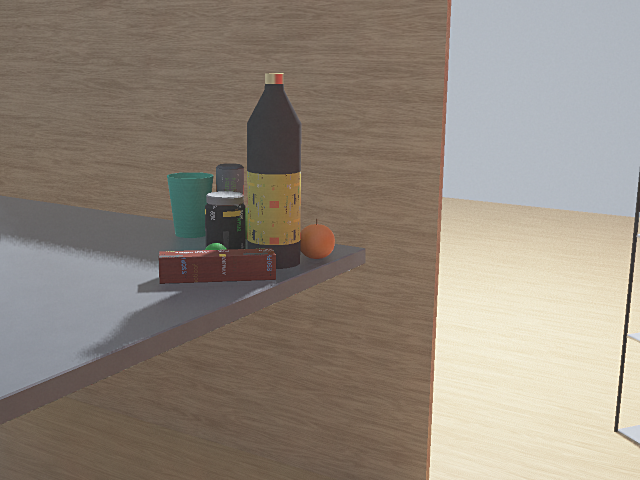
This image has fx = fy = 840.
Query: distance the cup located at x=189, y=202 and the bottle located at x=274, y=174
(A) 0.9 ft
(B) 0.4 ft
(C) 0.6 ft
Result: A
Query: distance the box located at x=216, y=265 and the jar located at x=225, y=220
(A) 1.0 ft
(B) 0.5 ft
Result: B
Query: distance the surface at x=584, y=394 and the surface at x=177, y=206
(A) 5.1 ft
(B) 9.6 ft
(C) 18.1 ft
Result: A
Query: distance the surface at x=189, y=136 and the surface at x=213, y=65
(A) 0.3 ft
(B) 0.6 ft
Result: B
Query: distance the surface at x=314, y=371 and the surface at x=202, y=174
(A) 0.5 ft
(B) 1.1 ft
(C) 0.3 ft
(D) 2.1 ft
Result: D
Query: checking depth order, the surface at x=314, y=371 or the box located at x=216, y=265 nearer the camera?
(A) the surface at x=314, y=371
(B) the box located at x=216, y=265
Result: B
